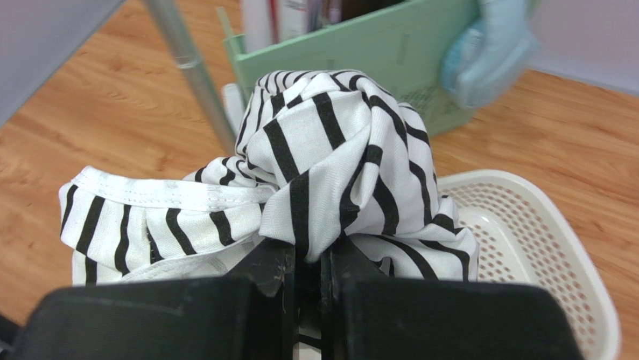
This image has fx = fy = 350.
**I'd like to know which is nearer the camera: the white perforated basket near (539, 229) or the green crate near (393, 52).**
green crate

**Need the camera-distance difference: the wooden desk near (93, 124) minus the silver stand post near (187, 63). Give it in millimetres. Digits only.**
297

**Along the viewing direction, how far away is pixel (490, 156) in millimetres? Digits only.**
546

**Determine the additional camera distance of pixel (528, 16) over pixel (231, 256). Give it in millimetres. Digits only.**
215

